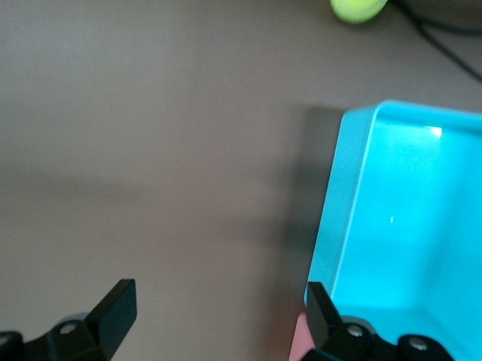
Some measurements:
Check which is nearer my gripper tips — the yellow-green tennis ball or the blue bin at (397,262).
[a] the blue bin
[b] the yellow-green tennis ball
Answer: [b] the yellow-green tennis ball
